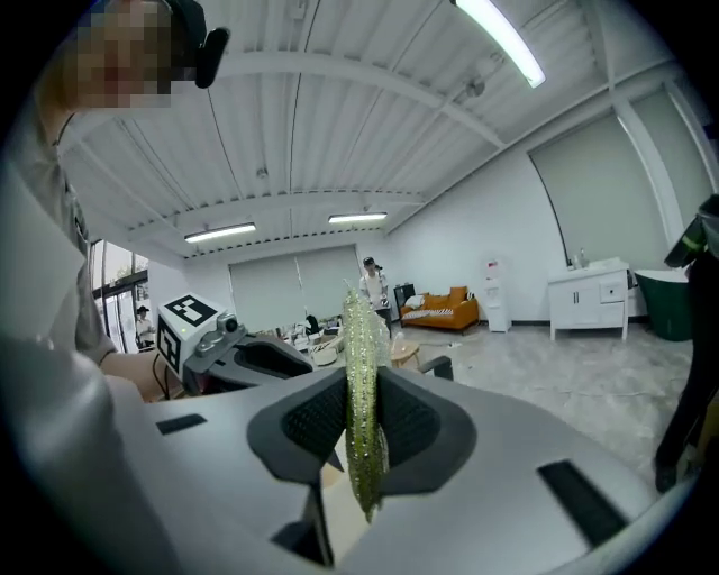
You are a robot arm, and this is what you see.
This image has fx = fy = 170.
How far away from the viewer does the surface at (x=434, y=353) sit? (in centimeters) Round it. The surface at (x=434, y=353) sits about 242 centimeters away.
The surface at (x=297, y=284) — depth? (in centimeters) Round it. About 429 centimeters.
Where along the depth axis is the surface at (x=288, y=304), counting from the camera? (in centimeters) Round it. Somewhere near 416 centimeters.
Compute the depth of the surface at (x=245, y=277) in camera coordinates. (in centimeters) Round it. Approximately 383 centimeters.
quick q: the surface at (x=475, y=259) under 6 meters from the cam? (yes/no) Yes
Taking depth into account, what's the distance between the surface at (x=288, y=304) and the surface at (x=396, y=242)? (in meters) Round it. Approximately 3.38 meters.
